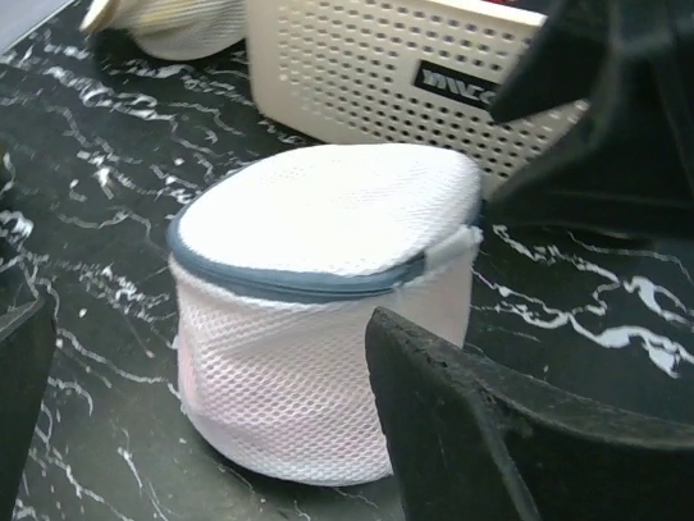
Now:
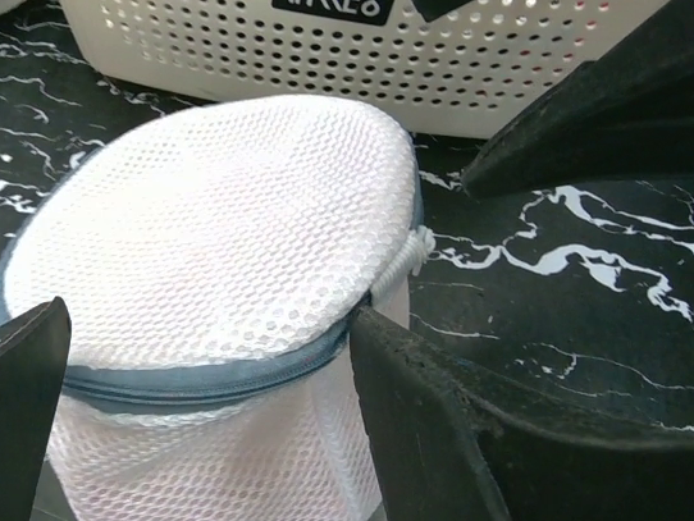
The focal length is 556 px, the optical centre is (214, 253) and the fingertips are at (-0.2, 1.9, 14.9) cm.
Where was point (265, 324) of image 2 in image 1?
[349, 256]
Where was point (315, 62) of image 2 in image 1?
[437, 133]
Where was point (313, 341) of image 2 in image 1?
[379, 272]
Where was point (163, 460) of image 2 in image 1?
[264, 341]
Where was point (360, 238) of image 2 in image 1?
[425, 220]
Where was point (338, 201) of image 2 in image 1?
[417, 202]
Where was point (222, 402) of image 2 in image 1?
[313, 297]
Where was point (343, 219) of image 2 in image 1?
[418, 210]
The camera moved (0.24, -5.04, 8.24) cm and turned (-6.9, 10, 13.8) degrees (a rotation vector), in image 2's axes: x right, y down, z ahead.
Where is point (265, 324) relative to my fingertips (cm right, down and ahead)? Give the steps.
In image 1: (349, 256)
Lens distortion: small
With the camera's turn undone = (349, 256) rotated by (6.9, -10, -13.8) degrees = (240, 170)
Disparity in y = 170 - 324 = -154 px
Pixels from centre = 170 - 253 = -83 px
Depth = (focal length · move down - pixels from centre · move ahead) / disparity = (556 · (-5.04) - (-83) · 8.24) / (-154) = (-2802.24 - (-683.92)) / (-154) = -2118.32 / (-154) = 13.8 cm
Right of the camera = (x - centre x) · depth / focal length = (265 - 214) · 13.8 / 556 = 1.3 cm
Down from the camera = (y - centre y) · depth / focal length = (324 - 253) · 13.8 / 556 = 1.8 cm
From the fingertips = (right, down, depth) - fingertips = (1.3, 1.8, 13.8) - (-0.2, 1.9, 14.9) = (1.5, -0.1, -1.1) cm
Is that point where the fingertips would close? yes
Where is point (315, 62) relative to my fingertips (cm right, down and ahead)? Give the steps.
In image 1: (437, 133)
Lens distortion: small
With the camera's turn undone = (437, 133) rotated by (6.9, -10, -13.8) degrees = (296, 30)
Disparity in y = 30 - 62 = -32 px
Pixels from centre = 30 - 253 = -223 px
Depth = (focal length · move down - pixels from centre · move ahead) / disparity = (556 · (-5.04) - (-223) · 8.24) / (-32) = (-2802.24 - (-1837.52)) / (-32) = -964.72 / (-32) = 30.1 cm
Right of the camera = (x - centre x) · depth / focal length = (315 - 214) · 30.1 / 556 = 5.5 cm
Down from the camera = (y - centre y) · depth / focal length = (62 - 253) · 30.1 / 556 = -10.3 cm
From the fingertips = (right, down, depth) - fingertips = (5.5, -10.3, 30.1) - (-0.2, 1.9, 14.9) = (5.7, -12.2, 15.2) cm
Is that point where the fingertips would close? no
